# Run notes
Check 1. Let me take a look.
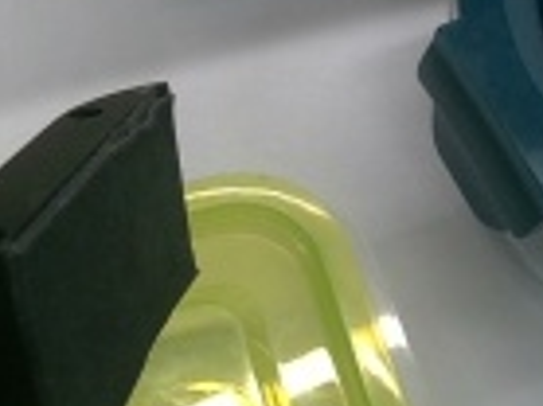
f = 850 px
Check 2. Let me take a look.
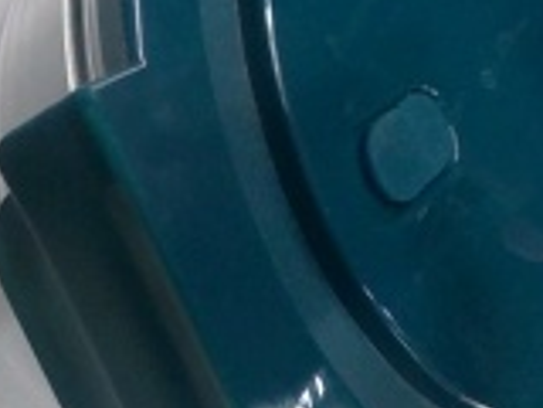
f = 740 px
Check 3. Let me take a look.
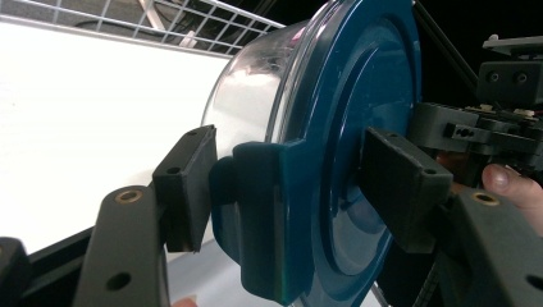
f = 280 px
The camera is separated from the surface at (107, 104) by 39 cm.
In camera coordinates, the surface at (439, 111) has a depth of 16 cm.
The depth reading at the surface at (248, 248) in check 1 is 18 cm.
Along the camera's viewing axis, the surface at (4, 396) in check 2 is 13 cm out.
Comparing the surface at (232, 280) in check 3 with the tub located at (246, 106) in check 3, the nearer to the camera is the tub located at (246, 106) in check 3.
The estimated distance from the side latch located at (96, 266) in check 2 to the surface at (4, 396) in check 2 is 7 cm.
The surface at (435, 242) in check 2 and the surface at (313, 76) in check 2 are 3 cm apart.
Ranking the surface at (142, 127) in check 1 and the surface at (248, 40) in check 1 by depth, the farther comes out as the surface at (248, 40) in check 1.
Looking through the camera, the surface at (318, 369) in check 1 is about 17 cm away.
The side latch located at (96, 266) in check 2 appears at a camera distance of 6 cm.
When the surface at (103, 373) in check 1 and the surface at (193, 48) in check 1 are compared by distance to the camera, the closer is the surface at (103, 373) in check 1.
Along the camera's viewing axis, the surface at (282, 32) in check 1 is 27 cm out.
